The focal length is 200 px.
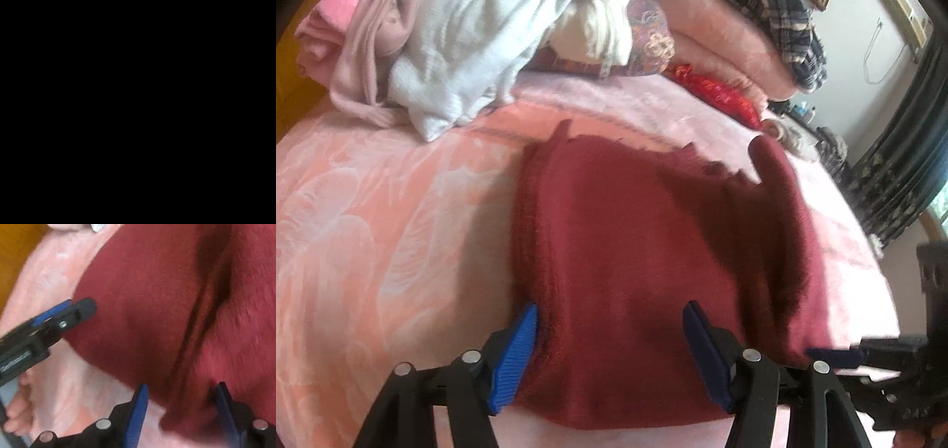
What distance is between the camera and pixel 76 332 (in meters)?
0.236

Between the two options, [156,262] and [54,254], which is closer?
[156,262]

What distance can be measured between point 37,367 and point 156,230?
0.328 metres

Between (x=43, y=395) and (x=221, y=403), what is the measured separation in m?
0.329

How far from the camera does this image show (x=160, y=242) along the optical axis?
22.5 centimetres

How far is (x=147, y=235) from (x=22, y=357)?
0.702 ft

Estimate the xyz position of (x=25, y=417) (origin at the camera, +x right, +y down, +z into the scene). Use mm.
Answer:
(-127, 84, 174)

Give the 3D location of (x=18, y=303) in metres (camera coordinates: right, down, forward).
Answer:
(-0.410, -0.108, 0.568)

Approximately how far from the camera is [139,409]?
0.101 m

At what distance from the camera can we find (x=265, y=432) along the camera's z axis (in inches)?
2.39

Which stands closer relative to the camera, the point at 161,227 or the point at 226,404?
the point at 226,404

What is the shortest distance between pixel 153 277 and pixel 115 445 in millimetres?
171

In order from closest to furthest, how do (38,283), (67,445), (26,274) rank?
(67,445)
(38,283)
(26,274)

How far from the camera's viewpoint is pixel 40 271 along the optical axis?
527 mm

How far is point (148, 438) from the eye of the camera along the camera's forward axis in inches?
7.64

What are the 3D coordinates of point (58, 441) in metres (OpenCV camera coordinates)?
(-0.039, 0.047, 0.076)

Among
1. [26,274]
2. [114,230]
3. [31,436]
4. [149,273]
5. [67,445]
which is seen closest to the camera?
[67,445]

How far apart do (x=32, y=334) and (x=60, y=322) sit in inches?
1.31

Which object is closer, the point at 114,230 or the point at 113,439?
the point at 113,439

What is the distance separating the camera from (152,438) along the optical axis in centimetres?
19.1

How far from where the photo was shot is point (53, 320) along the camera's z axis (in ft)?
0.502

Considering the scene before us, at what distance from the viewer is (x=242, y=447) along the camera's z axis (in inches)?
2.33
